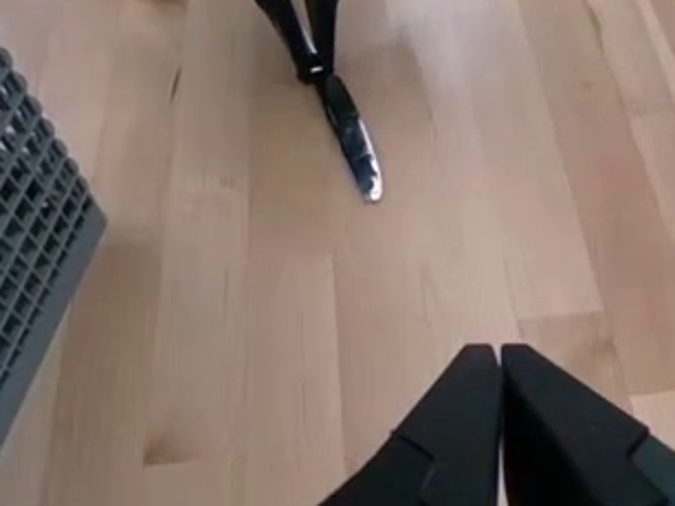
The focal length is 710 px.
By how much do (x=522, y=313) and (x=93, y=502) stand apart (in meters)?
0.225

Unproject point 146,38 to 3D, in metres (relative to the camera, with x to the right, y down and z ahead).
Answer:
(-0.131, -0.150, 0.520)

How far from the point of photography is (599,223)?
392mm

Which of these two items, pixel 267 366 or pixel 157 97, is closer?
pixel 267 366

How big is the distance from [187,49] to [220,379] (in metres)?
0.252

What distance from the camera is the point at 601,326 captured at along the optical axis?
0.356 meters

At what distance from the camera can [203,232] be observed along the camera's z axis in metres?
0.419

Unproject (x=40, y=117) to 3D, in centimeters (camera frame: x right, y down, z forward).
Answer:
(-13.9, -6.4, 35.9)

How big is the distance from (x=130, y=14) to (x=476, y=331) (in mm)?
351

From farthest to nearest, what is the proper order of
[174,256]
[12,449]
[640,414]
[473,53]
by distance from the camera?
[473,53], [174,256], [12,449], [640,414]

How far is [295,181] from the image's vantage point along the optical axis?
43.3 cm

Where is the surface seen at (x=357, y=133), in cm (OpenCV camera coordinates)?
(1.4, -7.3, 44.1)

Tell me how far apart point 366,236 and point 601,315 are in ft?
0.446

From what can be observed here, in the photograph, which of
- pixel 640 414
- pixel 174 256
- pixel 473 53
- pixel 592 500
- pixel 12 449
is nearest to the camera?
pixel 592 500

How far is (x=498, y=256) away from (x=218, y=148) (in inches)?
7.33

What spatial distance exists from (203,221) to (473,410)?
0.358m

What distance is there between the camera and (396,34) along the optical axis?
1.631 ft

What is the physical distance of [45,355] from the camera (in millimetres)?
386

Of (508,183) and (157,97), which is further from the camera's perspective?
(157,97)

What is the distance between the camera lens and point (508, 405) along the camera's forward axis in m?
0.092

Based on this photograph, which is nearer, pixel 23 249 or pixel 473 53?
pixel 23 249

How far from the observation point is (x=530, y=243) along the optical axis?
1.279 feet

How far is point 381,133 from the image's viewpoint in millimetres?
447
